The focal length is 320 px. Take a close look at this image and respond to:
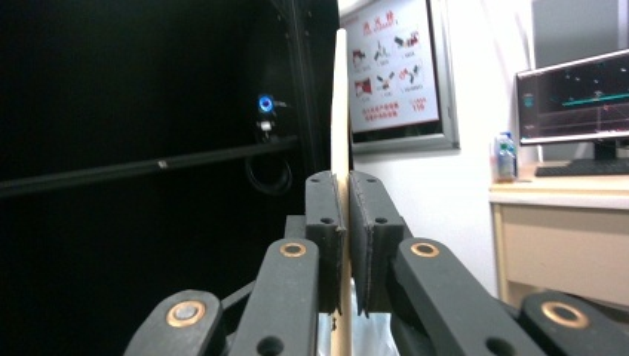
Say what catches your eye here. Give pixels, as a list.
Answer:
- stick (340, 111)

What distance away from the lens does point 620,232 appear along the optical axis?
42.18 inches

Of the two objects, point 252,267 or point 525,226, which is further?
point 252,267

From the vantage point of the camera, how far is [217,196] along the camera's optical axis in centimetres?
141.7

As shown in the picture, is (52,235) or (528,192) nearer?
(52,235)

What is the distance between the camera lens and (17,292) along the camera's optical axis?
0.992 m

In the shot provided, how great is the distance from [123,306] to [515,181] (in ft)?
5.329

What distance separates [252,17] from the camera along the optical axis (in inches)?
58.86

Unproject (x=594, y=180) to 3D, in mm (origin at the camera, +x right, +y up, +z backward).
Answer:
(1052, -9, -1201)

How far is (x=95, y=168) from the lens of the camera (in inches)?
43.29

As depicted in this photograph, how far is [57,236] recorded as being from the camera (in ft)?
3.442

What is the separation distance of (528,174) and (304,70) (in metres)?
1.104

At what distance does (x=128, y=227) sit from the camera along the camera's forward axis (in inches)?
46.65

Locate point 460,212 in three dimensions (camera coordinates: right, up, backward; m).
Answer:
(0.657, -0.157, -1.439)

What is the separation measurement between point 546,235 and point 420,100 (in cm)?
73.5

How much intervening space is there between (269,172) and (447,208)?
0.858m

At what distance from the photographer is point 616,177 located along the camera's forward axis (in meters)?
1.190
